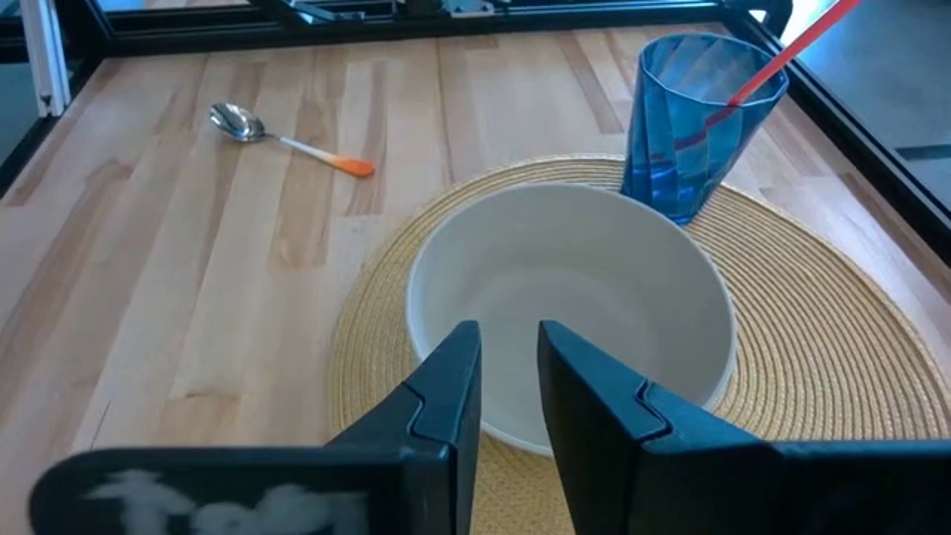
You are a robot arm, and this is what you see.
<question>In a horizontally flipped copy of this image, which side of the spoon at (x=235, y=121) would the blue faceted plastic cup at (x=691, y=133) be on, right or left?
A) left
B) right</question>
<answer>A</answer>
<question>If the image is rotated 180 degrees, which side of the blue faceted plastic cup at (x=691, y=133) does the spoon at (x=235, y=121) end up on: left or right?
A) right
B) left</question>
<answer>A</answer>
